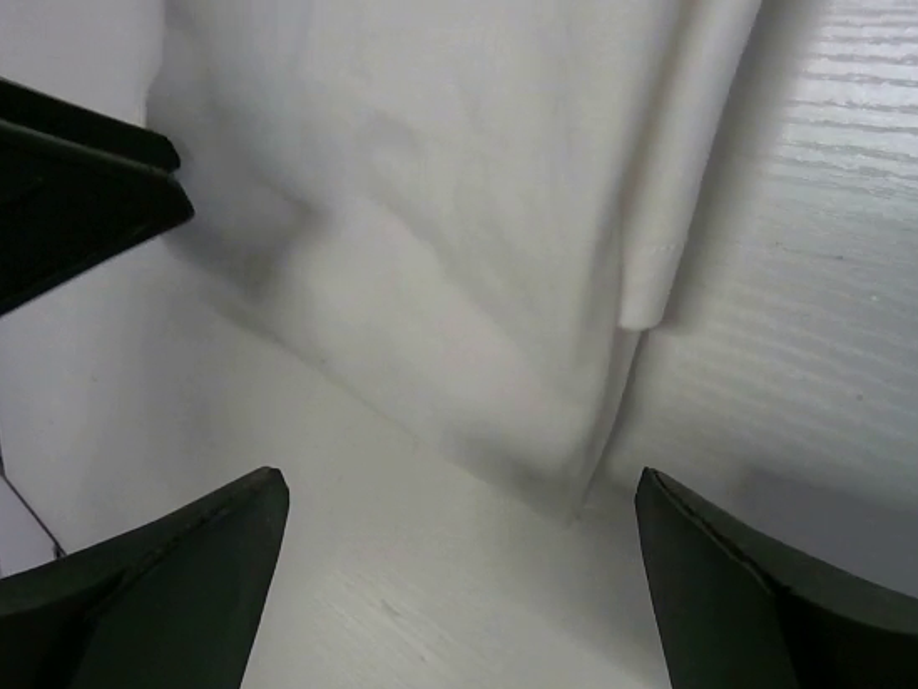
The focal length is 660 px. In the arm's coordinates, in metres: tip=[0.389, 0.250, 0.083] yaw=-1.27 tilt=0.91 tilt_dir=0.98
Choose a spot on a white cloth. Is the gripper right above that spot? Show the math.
White cloth: at (363, 229)
Where the gripper would land: (601, 430)
Gap right in the image: about -0.102 m
Gap up in the image: about 0.061 m
Image right, in the arm's axes = (cos(yaw), sin(yaw)) = (cos(-1.27), sin(-1.27)) = (0.296, -0.955)
Image up, in the arm's axes = (-sin(yaw), cos(yaw)) = (0.955, 0.296)
Move = gap right * image right + gap up * image up = -0.102 * (0.296, -0.955) + 0.061 * (0.955, 0.296) = (0.028, 0.115) m
Goal = tip + move = (0.389, 0.250) + (0.028, 0.115) = (0.417, 0.365) m
Length of the move = sqrt(0.028^2 + 0.115^2) = 0.118 m
Lined up (within 0.02 m)? 0.118 >= 0.02, so no
